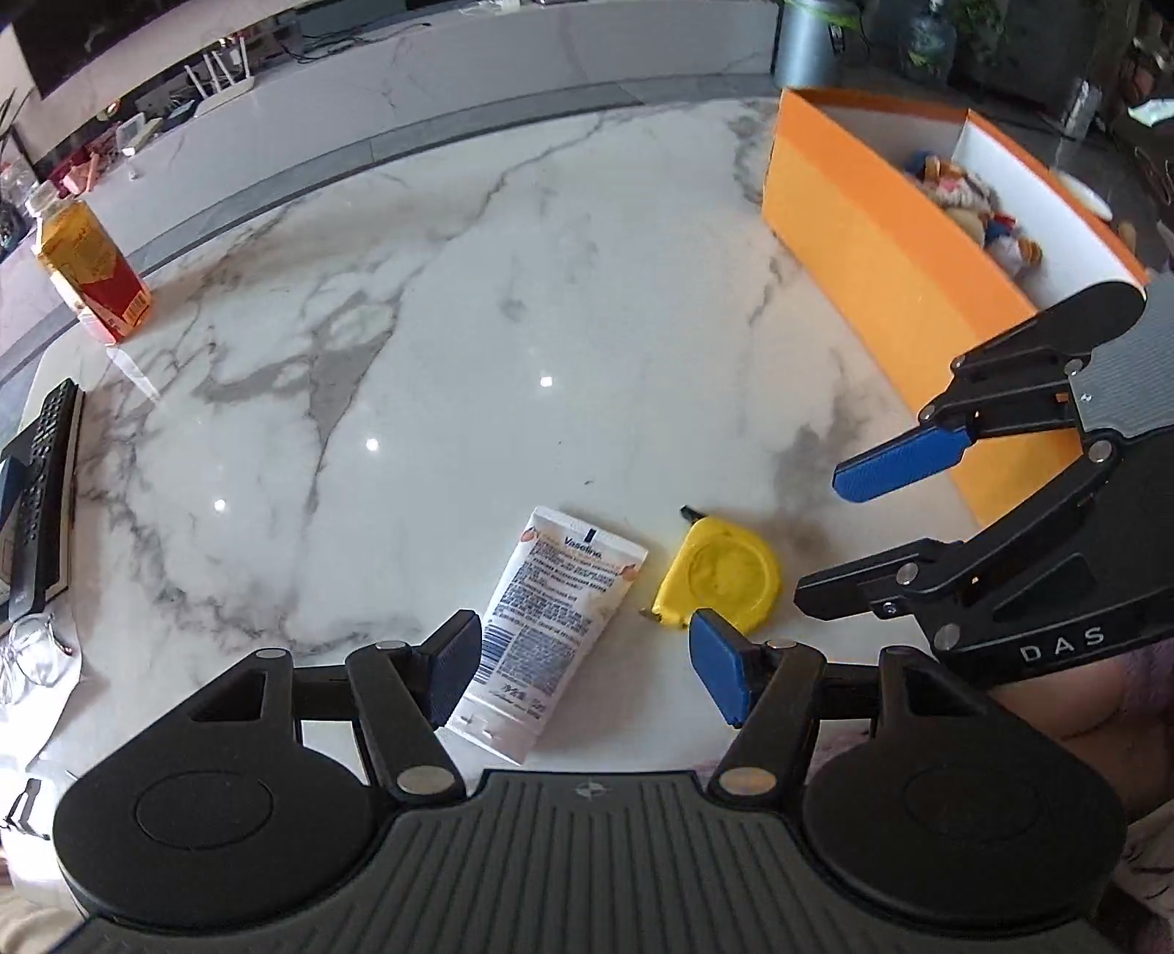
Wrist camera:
- the white lotion tube located at (547, 626) width, estimated: 4.3 centimetres.
- more distant of the white marble table located at (514, 329) / the white lotion tube located at (547, 626): The white marble table.
- the orange box located at (872, 249) depth from viewpoint: 25.8 centimetres.
- estimated 3D distance, the white marble table located at (514, 329) to the orange box located at (872, 249): 21.5 centimetres.
